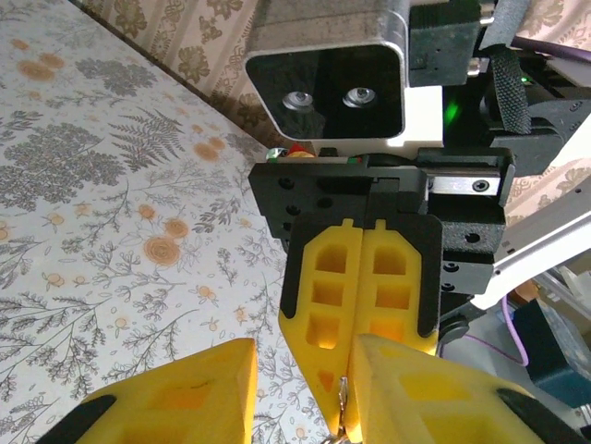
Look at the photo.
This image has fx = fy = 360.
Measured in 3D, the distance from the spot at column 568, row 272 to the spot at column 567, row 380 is 0.61 m.
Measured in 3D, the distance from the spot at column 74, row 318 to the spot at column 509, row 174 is 0.33 m.
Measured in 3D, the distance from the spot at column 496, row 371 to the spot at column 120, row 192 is 0.66 m.
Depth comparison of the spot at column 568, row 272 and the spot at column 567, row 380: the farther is the spot at column 568, row 272.
